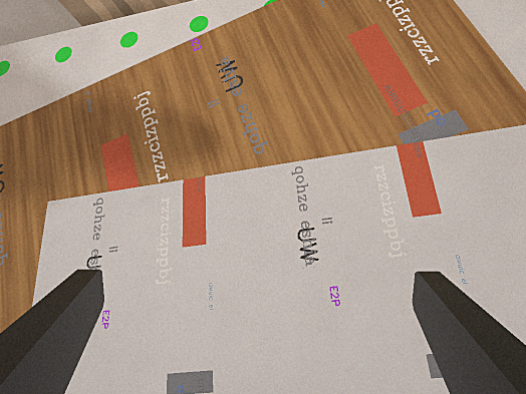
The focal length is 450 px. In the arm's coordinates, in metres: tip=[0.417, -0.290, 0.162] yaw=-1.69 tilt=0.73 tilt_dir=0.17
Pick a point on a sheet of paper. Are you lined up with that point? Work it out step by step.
Sheet of paper: pixel (299, 277)
Spot straight below the gripper: (317, 316)
Gap right in the picture ≈ -0.008 m
Gap up in the picture ≈ 0.019 m
Picture right, in the arm's axes = (cos(yaw), sin(yaw)) = (cos(-1.69), sin(-1.69)) = (-0.119, -0.993)
Picture up, in the arm's axes = (-sin(yaw), cos(yaw)) = (0.993, -0.119)
Move = gap right * picture right + gap up * picture up = -0.008 * (-0.119, -0.993) + 0.019 * (0.993, -0.119) = (0.020, 0.006) m
New position = tip + move = (0.417, -0.290) + (0.020, 0.006) = (0.437, -0.284) m
Distance to move = sqrt(0.020^2 + 0.006^2) = 0.021 m
Lined up (within 0.02 m)? 0.021 >= 0.02, so no
